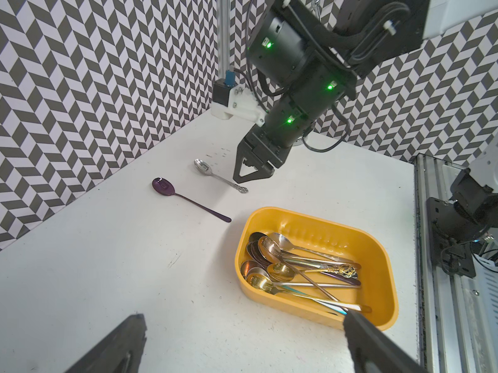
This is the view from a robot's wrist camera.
Give the straight-line distance between the purple spoon @ (163, 187) and the tool tip. Give it in centimeters. Tell me briefly.
Answer: Distance from the fingertips to the purple spoon @ (163, 187): 44 cm.
Tell me whether the storage box @ (314, 233) is left or right of the end effector. Answer in a sentence.
Answer: With respect to the fingers, the storage box @ (314, 233) is located on the right.
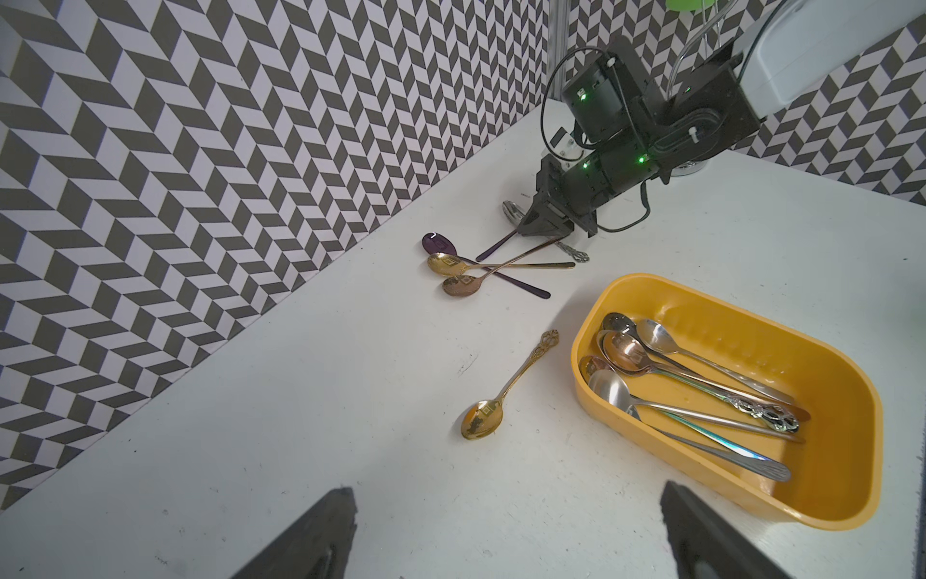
Give the straight-line distance between the gold spoon @ (483, 417) and the tool tip. Give it in centimeters. Tell me briefly.
Answer: Distance from the fingertips to the gold spoon @ (483, 417): 25 cm.
Tell me whether the dark purple spoon @ (435, 244) is left or right of the end effector. Answer in a sentence.
Answer: With respect to the fingers, the dark purple spoon @ (435, 244) is located on the left.
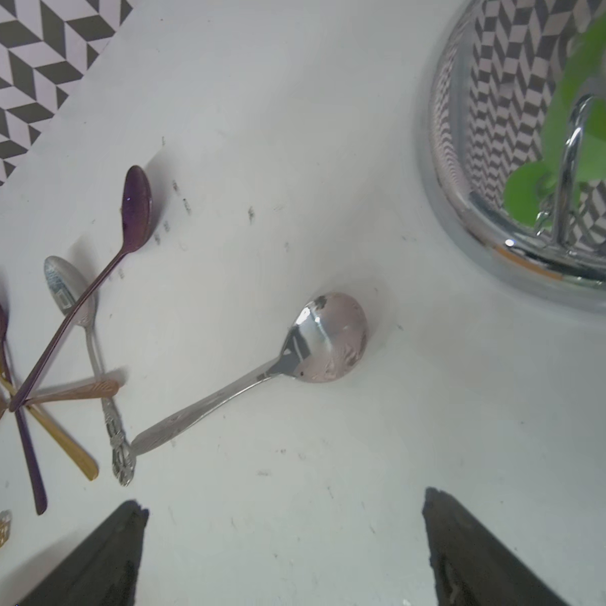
Give the straight-line distance between the silver spoon @ (324, 344) and the tool tip. Give it in centimeters. Tell me briefly.
Answer: Distance from the fingertips to the silver spoon @ (324, 344): 8 cm.
Tell me whether the dark purple spoon @ (136, 203) is left or right of the end effector. Answer in a sentence.
Answer: With respect to the fingers, the dark purple spoon @ (136, 203) is located on the left.
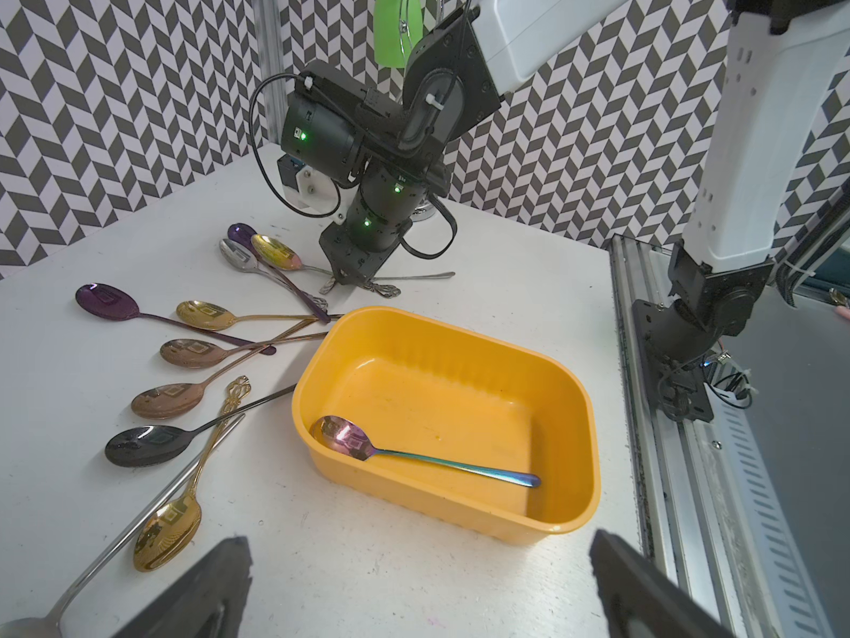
Give the straight-line distance between the black spoon @ (144, 445) and the tool tip. Give it in centimeters. Tell me briefly.
Answer: Distance from the fingertips to the black spoon @ (144, 445): 27 cm.
Tell me whether the storage box @ (448, 393) is left or right of the end effector. Answer in a sentence.
Answer: With respect to the fingers, the storage box @ (448, 393) is located on the right.
